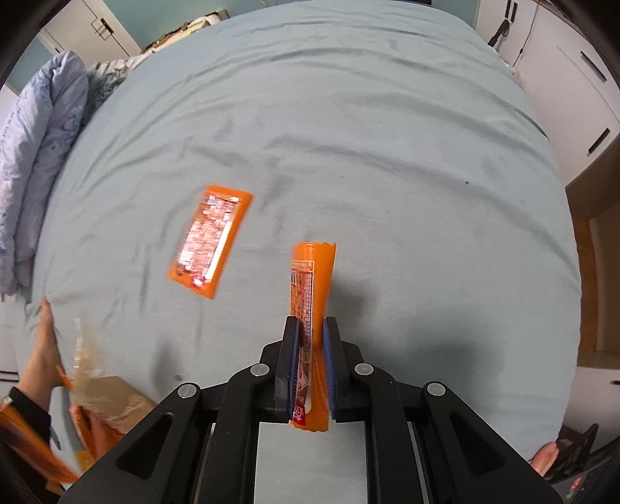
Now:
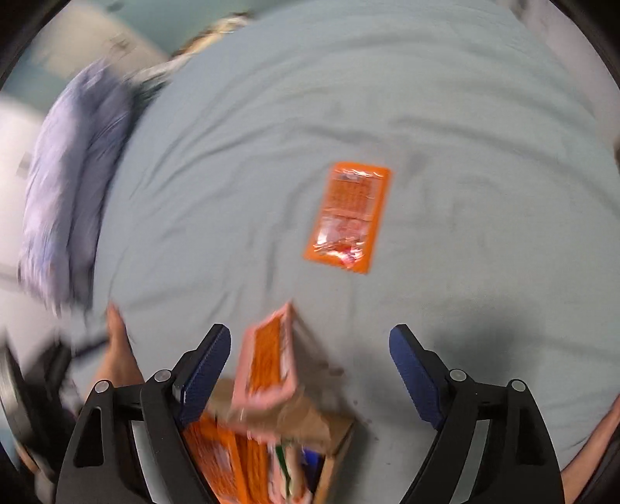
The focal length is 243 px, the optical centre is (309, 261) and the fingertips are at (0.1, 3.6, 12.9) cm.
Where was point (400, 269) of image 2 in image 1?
[239, 299]
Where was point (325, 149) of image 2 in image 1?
[204, 171]
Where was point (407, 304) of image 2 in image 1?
[243, 332]
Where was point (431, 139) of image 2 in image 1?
[302, 160]
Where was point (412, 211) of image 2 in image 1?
[262, 238]
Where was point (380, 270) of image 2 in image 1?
[224, 296]
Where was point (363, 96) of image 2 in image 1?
[254, 115]
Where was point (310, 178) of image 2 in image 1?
[185, 200]
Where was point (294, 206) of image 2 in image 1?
[169, 226]
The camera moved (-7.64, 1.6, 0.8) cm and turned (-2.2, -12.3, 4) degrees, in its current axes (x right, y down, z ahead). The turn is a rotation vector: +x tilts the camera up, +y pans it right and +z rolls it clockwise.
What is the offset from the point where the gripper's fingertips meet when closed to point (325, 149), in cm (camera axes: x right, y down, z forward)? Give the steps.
In image 1: (204, 171)
Lens distortion: too large to triangulate
Depth by eye ≈ 21.2 cm
Right of the camera ≈ 1.5 cm
Down from the camera ≈ -10.5 cm
From the fingertips = (right, down, depth) − fingertips = (1.5, -10.5, 21.2) − (0.1, 3.6, 12.9) = (1.4, -14.1, 8.3) cm
Would closing now pinch that exact spot? no
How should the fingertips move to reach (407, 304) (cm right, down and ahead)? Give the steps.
In image 1: (243, 332)
Lens distortion: too large to triangulate
Depth by eye ≈ 15.8 cm
Right of the camera ≈ 6.9 cm
Down from the camera ≈ 3.0 cm
From the fingertips = (right, down, depth) − fingertips = (6.9, 3.0, 15.8) − (0.1, 3.6, 12.9) = (6.8, -0.6, 2.9) cm
Would closing now pinch that exact spot? no
